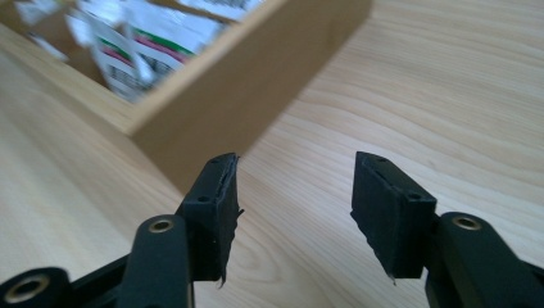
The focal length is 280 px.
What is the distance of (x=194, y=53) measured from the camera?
13.4 centimetres

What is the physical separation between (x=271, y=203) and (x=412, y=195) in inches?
4.08

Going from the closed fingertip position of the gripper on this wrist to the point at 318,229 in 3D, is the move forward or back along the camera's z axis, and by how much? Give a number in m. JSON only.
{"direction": "forward", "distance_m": 0.040}

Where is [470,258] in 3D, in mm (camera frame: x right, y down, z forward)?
(39, 21, 54)

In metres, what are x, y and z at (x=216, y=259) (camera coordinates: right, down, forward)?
(-0.014, 0.027, 0.072)

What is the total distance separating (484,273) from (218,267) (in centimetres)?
5.7

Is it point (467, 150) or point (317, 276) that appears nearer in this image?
point (317, 276)

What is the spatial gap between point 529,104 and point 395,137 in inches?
3.39

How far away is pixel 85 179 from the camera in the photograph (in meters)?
0.198

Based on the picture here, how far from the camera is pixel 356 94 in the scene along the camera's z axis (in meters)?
0.203

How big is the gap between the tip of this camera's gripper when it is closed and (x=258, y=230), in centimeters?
6.0

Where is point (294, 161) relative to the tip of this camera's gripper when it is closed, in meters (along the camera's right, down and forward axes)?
(0.006, -0.002, 0.067)

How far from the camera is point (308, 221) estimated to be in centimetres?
15.6

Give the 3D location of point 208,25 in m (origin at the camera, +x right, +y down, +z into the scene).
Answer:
(-0.033, -0.067, 0.144)

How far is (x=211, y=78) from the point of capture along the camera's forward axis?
133 mm

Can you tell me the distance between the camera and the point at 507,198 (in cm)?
14.5

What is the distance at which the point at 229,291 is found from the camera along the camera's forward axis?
0.141 m

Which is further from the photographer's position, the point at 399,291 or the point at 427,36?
the point at 427,36

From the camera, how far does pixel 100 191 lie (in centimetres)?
18.9

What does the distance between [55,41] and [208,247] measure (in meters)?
0.213

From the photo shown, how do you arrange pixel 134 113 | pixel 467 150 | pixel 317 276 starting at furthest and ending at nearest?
1. pixel 467 150
2. pixel 317 276
3. pixel 134 113

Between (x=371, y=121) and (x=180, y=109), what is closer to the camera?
(x=180, y=109)

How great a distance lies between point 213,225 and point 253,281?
0.087 meters

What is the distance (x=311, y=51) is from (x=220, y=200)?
156 mm

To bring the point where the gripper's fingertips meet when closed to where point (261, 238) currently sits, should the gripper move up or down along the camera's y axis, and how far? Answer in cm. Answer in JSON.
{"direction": "down", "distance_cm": 4.0}

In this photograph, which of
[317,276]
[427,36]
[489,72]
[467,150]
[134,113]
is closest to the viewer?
[134,113]

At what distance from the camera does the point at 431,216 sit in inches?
2.70
